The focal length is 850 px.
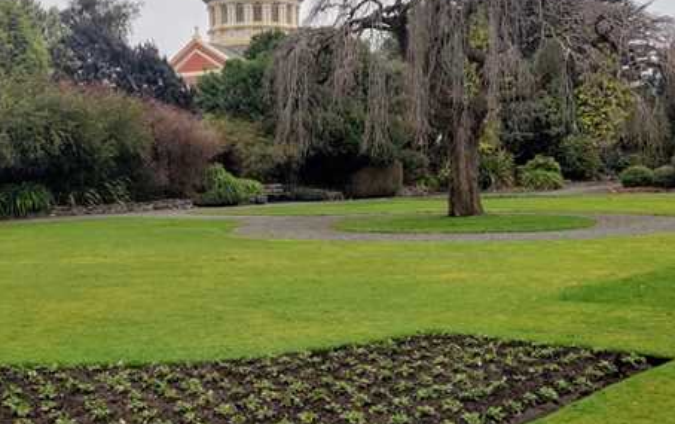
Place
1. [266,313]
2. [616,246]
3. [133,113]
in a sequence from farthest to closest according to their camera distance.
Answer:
[133,113]
[616,246]
[266,313]

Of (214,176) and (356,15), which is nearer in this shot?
(356,15)

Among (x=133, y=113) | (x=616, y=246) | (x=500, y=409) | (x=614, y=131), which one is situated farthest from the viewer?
(x=133, y=113)

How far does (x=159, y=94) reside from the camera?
48.2 m

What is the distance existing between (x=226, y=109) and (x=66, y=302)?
30937 mm

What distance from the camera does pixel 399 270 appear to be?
11981 millimetres

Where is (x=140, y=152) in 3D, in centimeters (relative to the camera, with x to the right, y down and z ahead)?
(-698, -211, 2950)

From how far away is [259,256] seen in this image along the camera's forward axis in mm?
13823

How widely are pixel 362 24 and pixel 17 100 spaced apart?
1259cm

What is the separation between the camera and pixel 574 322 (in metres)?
8.16

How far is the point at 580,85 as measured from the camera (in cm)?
1922

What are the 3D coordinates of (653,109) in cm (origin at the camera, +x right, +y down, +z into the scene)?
(714, -233, 1979)

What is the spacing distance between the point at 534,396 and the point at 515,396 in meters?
0.13

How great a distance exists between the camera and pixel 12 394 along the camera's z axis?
18.7ft

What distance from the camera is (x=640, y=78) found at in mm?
19113

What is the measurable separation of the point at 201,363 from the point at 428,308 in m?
3.14

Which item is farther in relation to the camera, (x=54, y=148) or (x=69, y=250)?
(x=54, y=148)

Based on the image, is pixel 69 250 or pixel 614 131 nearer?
pixel 69 250

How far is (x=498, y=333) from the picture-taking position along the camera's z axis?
7.70 m

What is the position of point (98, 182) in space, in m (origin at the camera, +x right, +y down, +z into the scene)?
(-8.55, -1.07, 29.72)

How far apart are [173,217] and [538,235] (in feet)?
40.6

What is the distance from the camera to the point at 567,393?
585cm

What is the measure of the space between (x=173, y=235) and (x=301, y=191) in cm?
1832
